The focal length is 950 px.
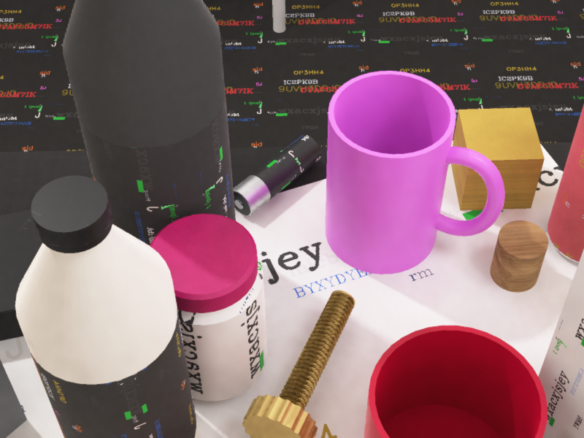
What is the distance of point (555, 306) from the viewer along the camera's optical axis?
0.583 m

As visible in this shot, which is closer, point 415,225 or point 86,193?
point 86,193

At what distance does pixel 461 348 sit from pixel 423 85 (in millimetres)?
163

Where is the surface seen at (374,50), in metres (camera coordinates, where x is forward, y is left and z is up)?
(2.088, -0.180, 0.369)

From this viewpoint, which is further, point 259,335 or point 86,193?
point 259,335

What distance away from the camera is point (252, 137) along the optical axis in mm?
1915

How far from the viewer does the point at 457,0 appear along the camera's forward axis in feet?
7.228

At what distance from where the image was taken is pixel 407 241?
0.579m

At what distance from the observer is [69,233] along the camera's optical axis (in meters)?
0.367

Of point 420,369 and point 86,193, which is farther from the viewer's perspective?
point 420,369

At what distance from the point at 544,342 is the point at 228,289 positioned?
209 millimetres

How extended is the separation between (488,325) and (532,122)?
0.462 feet

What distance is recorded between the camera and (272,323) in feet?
1.890

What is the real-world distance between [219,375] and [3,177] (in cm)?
24.3

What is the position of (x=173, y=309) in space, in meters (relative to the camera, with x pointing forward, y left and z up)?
(0.425, 0.053, -0.040)

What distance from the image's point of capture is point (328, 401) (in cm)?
54.1

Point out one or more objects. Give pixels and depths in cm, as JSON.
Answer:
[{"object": "jar", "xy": [217, 302], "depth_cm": 47.0}, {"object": "bottle", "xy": [103, 322], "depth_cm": 39.4}]

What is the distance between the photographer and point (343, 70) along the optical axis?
6.713 feet
